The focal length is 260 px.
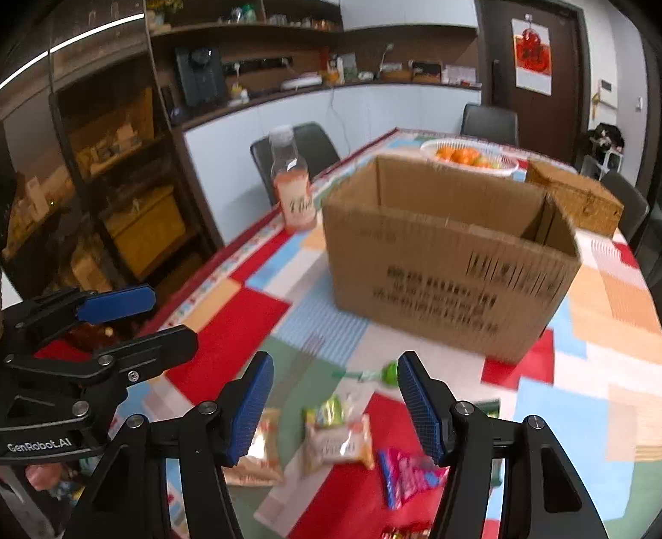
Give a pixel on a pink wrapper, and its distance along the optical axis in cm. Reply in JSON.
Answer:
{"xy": [406, 474], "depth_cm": 15.6}

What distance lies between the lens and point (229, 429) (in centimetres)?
6.5

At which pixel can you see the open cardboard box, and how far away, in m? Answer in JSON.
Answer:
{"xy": [447, 265], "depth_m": 0.200}

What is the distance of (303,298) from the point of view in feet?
1.176

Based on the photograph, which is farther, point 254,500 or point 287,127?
point 287,127

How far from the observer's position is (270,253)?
1.481 feet

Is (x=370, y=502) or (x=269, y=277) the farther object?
(x=269, y=277)

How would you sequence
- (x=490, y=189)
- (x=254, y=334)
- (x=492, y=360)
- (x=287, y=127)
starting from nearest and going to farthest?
(x=492, y=360)
(x=490, y=189)
(x=254, y=334)
(x=287, y=127)

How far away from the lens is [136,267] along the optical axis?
85.9 centimetres

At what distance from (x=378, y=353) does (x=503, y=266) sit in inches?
6.51

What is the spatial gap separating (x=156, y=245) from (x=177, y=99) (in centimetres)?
77.7

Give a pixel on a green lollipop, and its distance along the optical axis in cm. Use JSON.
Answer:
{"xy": [389, 372], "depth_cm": 23.9}

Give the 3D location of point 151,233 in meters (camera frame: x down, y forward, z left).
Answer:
(-0.159, 0.902, 0.743)

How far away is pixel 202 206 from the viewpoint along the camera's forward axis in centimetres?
101.1

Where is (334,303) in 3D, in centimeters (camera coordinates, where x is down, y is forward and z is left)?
(4.5, 34.4, -0.4)

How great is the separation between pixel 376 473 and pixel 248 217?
115.3 centimetres

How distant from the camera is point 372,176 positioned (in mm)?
325

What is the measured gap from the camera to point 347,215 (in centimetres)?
22.4

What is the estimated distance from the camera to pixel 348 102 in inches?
62.53

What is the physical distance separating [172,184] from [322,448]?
121.1 centimetres
